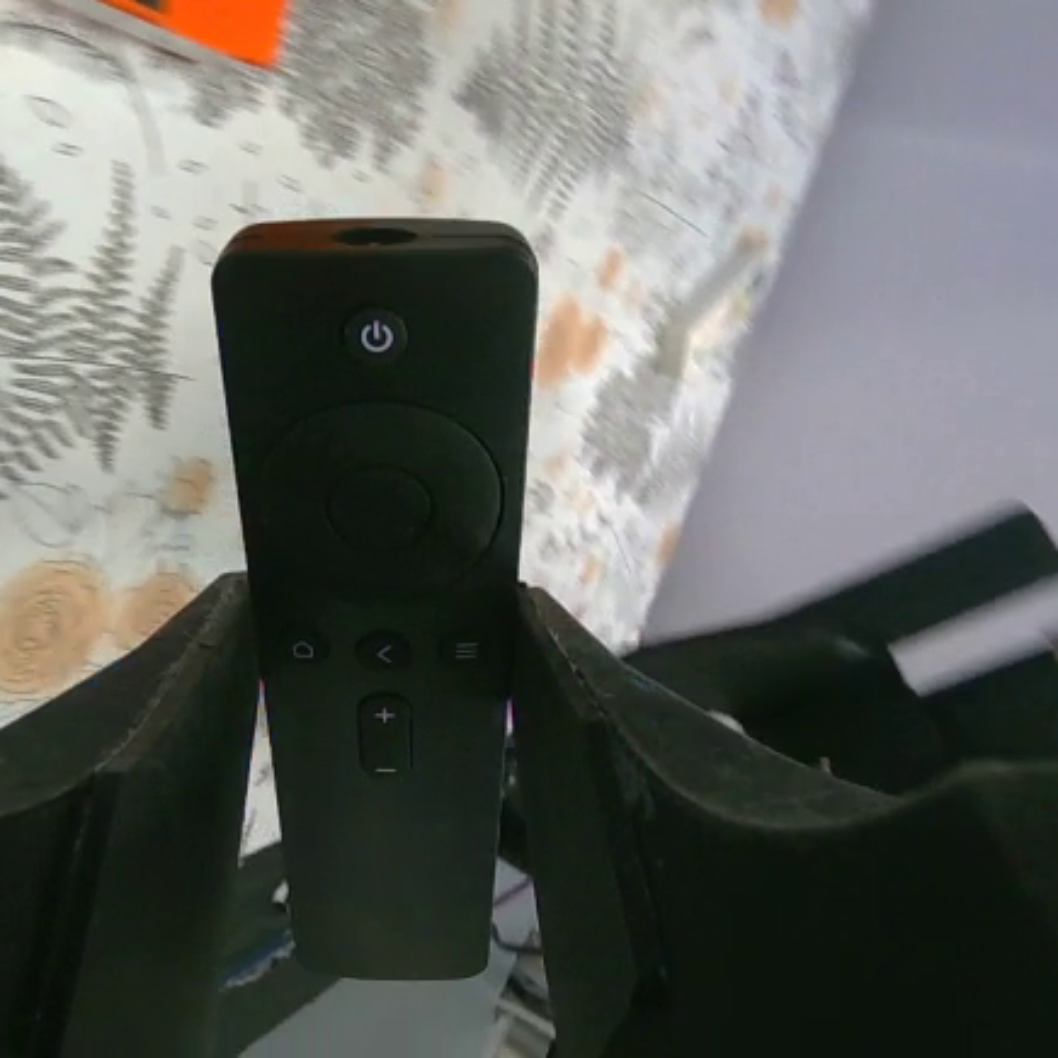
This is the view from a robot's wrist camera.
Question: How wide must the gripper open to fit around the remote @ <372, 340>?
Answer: Approximately 3.8 centimeters.

